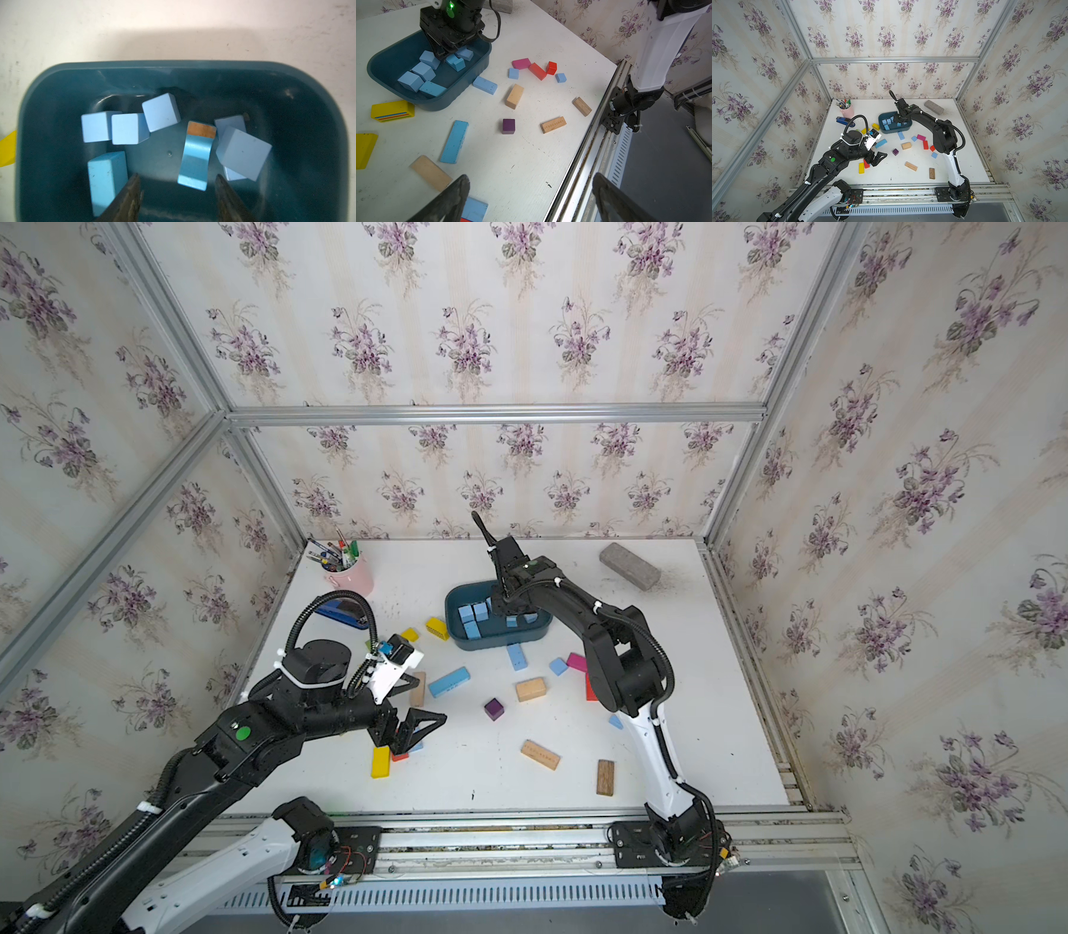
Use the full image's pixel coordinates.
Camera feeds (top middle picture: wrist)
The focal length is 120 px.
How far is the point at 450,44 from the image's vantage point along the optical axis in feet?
0.83

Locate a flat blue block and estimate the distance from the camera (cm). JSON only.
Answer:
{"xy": [474, 209], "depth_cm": 23.6}

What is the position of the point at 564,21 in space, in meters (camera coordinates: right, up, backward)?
(0.176, 0.450, -0.686)

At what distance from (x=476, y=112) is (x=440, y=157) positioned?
0.12 meters

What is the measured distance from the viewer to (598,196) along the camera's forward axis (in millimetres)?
88

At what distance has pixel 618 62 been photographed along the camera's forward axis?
0.65 meters

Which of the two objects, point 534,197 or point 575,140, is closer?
point 534,197

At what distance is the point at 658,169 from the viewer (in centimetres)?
39.8

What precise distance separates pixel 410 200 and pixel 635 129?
2.086 ft

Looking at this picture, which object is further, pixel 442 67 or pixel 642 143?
pixel 642 143

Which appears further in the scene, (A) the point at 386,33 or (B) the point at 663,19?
(A) the point at 386,33

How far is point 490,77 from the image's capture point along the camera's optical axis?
1.260ft

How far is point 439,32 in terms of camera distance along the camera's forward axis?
0.811ft

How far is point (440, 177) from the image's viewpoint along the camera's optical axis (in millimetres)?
244

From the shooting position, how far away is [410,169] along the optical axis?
0.25m

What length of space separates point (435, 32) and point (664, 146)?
748 mm

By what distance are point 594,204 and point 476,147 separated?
315 millimetres

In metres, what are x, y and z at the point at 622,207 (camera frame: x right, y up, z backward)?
(0.048, -0.049, -0.066)
